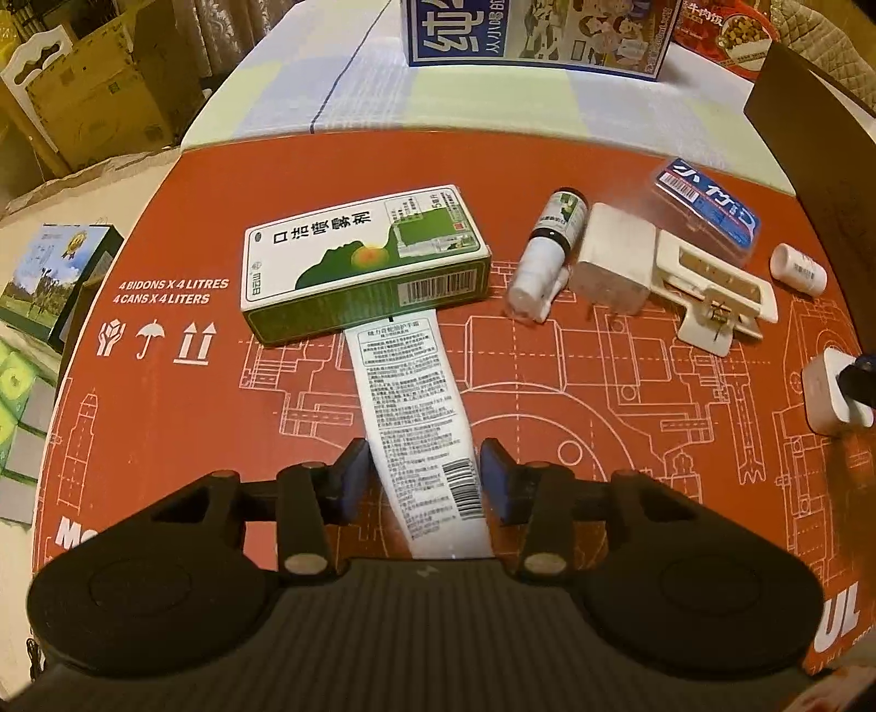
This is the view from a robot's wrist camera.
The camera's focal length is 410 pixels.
What's the camera depth reading for the small bottle @ (540, 277), in cm? Answer in JSON.
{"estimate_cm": 18.8}
For a two-finger grasp, how wide is the small bottle @ (540, 277), in cm? Answer in JSON.
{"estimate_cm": 2.1}
